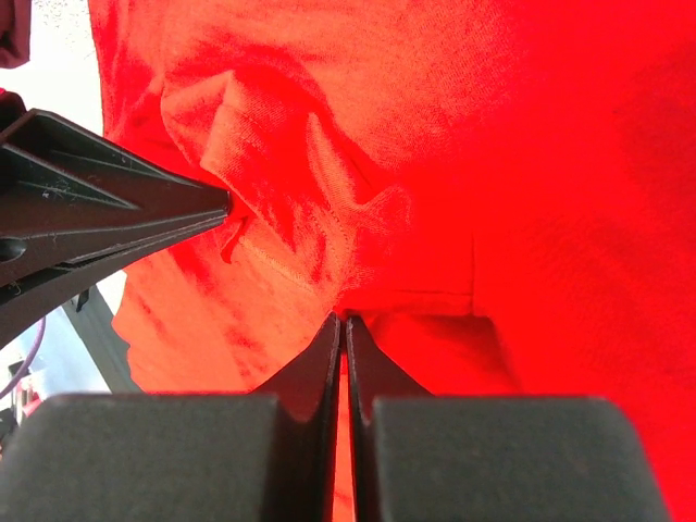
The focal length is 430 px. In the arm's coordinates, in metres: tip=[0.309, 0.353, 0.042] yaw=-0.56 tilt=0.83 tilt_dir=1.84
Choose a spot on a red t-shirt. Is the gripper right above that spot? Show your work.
Red t-shirt: pixel (464, 174)
Spot straight below the gripper: (366, 308)
Gap right in the picture ≈ 0.033 m
Gap up in the picture ≈ 0.051 m
Picture right, in the arm's axes = (cos(yaw), sin(yaw)) = (cos(-0.56), sin(-0.56)) = (0.847, -0.531)
Picture up, in the arm's axes = (-sin(yaw), cos(yaw)) = (0.531, 0.847)
Move = gap right × picture right + gap up × picture up = 0.033 × (0.847, -0.531) + 0.051 × (0.531, 0.847) = (0.055, 0.026) m
New position = tip + move = (0.309, 0.353) + (0.055, 0.026) = (0.364, 0.379) m
Length of the move = √(0.055² + 0.026²) = 0.061 m
Lined up (within 0.02 m)? 0.061 ≥ 0.02, so no
